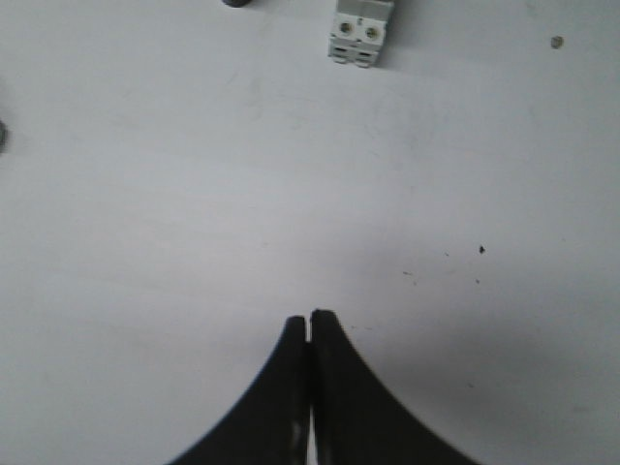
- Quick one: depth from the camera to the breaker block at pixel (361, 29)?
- Approx. 12.5 inches.
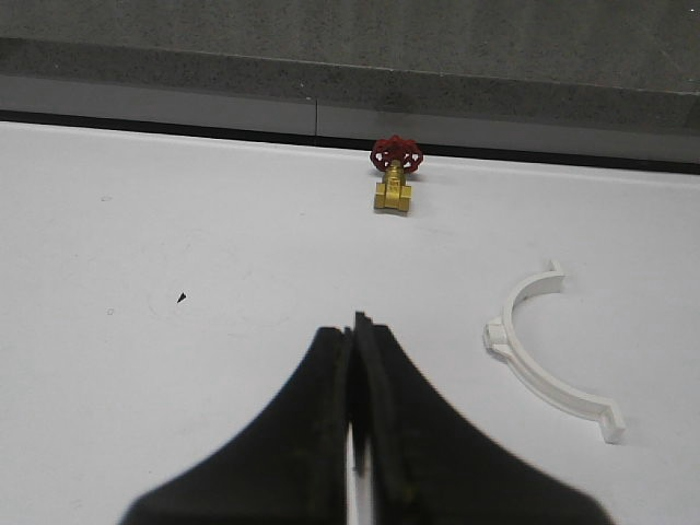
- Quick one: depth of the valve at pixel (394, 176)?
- Approx. 20.2 inches.
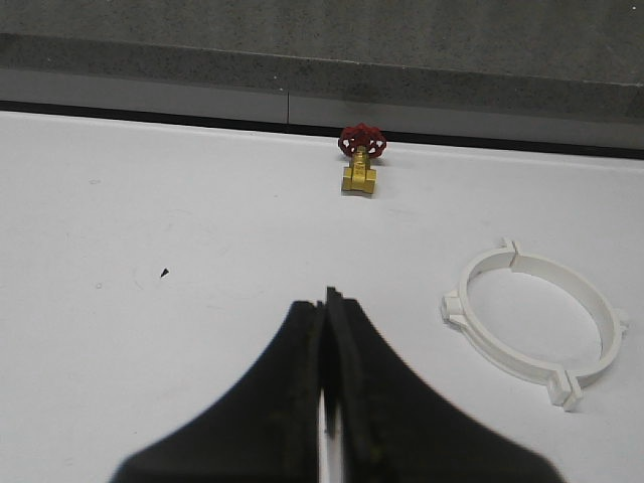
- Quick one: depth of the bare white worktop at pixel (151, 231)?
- Approx. 18.0 inches.
